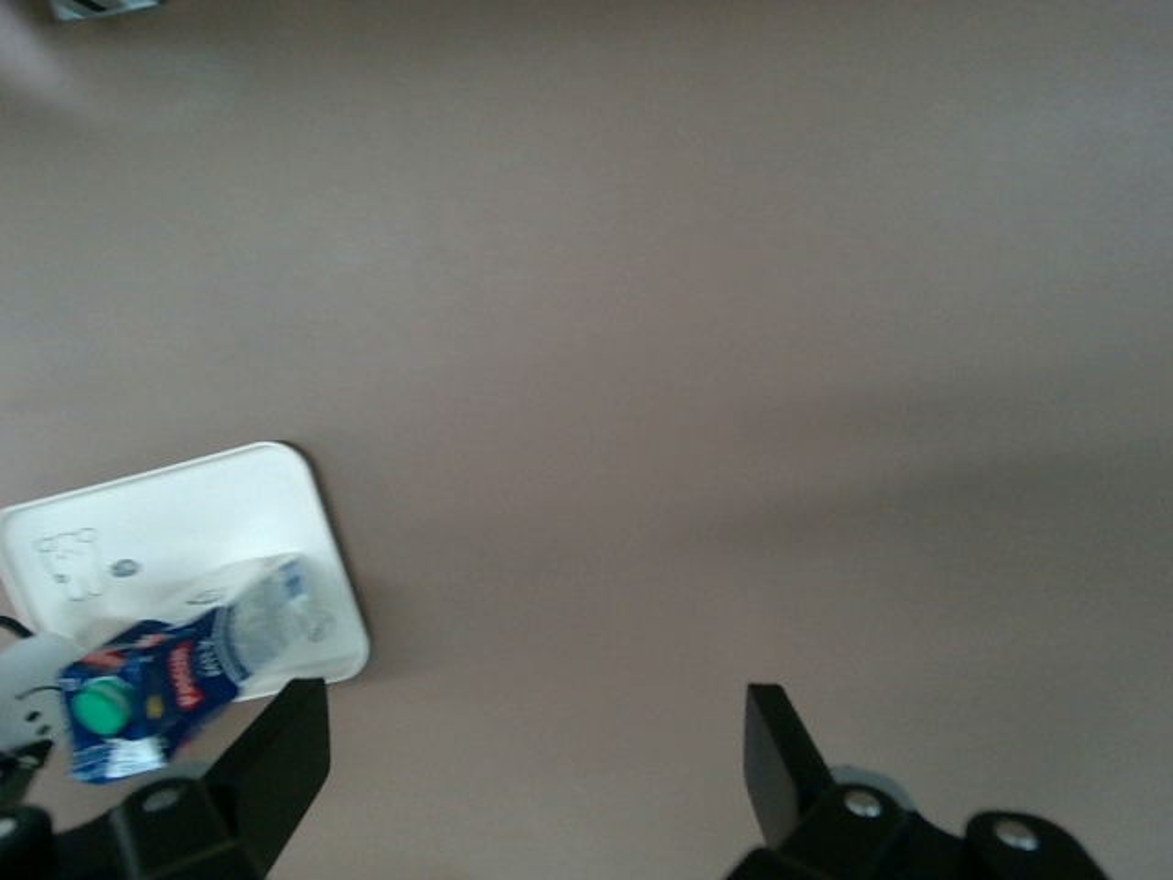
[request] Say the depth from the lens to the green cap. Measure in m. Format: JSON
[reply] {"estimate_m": 0.426}
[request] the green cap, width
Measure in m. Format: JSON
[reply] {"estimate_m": 0.036}
